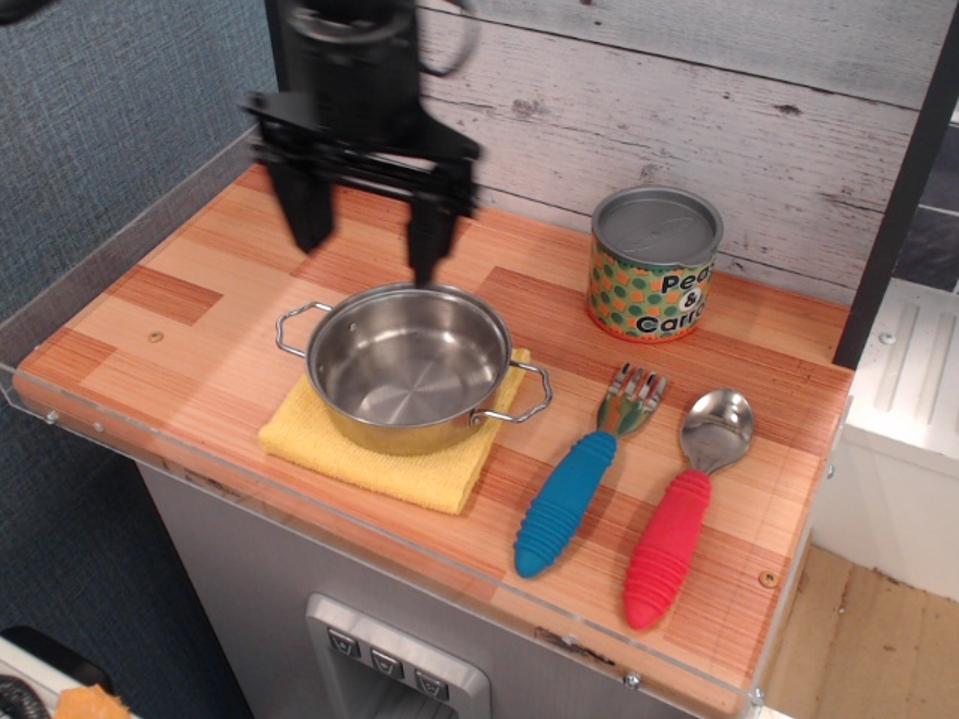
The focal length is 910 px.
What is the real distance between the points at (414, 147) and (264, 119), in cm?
6.7
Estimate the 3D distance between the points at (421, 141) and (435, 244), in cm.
4.3
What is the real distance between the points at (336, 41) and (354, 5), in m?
0.014
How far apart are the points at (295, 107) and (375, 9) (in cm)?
6.9
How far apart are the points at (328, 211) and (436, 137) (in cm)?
8.2
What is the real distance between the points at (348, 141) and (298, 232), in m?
0.060
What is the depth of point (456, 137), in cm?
35.9
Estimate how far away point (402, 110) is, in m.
0.366
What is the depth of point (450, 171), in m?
0.362
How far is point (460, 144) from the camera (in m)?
0.355
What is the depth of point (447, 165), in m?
0.364
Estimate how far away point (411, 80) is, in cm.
36.7
